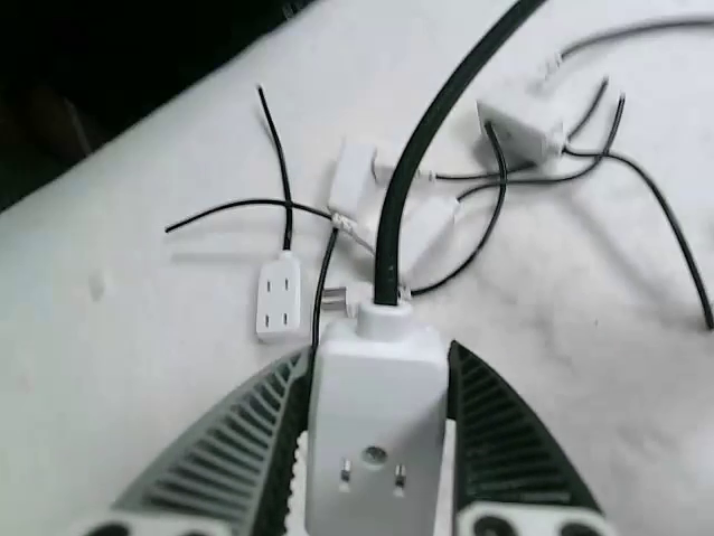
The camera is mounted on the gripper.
Distance of the surface at (600, 158) relative to the surface at (534, 114), in cm?
Approx. 5.0 centimetres.

If you measured straight from the surface at (395, 115) to the surface at (288, 326) with a ruler, what would you get, in cm?
Approx. 15.9 centimetres.

is the surface at (395, 115) nearer to camera compared to the surface at (362, 426)
Write 1 for yes and 0 for no.
0

How much depth separates the surface at (669, 442) from the surface at (600, 158), in cm?
Approx. 5.2 centimetres.

Estimate the camera's range to the surface at (534, 114). (Unit: cm)
Approx. 27.8 centimetres.

distance from the surface at (669, 442) to the surface at (567, 191), in cm?
Approx. 14.0 centimetres.

